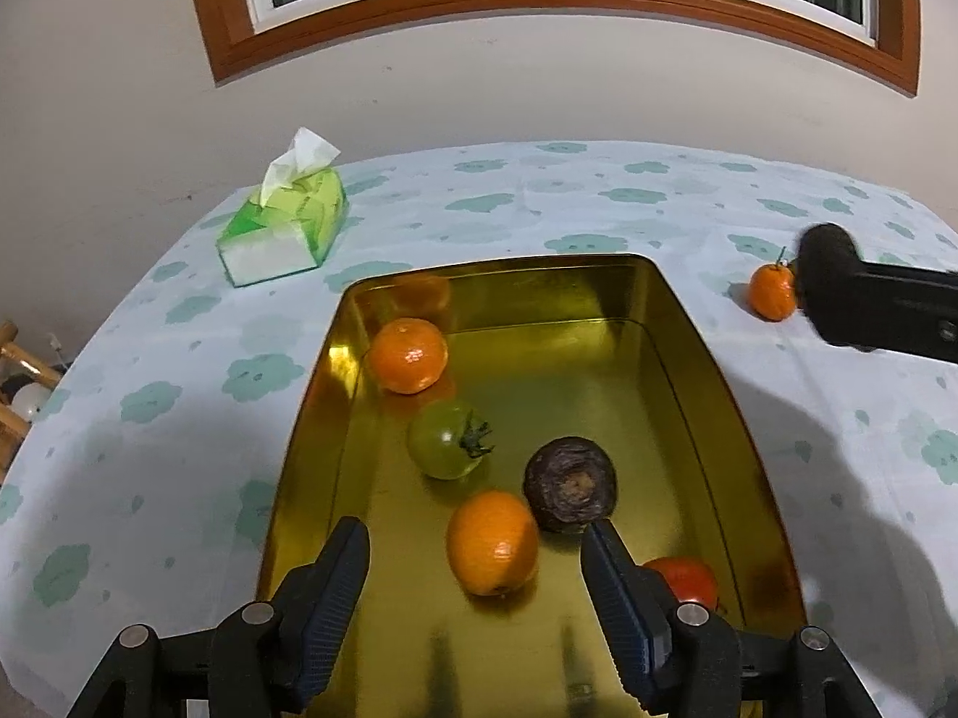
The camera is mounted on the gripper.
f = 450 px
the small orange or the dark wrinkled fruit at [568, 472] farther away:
The small orange.
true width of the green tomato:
1.4 in.
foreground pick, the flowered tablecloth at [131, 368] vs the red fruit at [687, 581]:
The red fruit.
